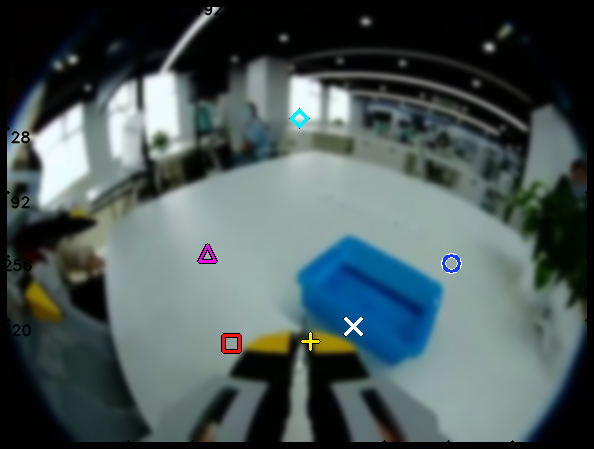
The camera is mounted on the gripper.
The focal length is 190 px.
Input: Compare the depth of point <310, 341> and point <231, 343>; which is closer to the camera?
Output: I'd say point <310, 341>.
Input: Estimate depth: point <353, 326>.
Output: Approximately 19.3 cm.
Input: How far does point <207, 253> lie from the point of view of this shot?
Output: I'd estimate 33.0 cm.
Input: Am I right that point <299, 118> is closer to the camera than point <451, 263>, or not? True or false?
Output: False
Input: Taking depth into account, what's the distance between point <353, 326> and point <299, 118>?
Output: My estimate is 528.1 cm.
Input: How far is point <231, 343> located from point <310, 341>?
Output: I get 16.2 cm.
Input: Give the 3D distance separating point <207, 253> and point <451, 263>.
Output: Best guess: 49.7 cm.
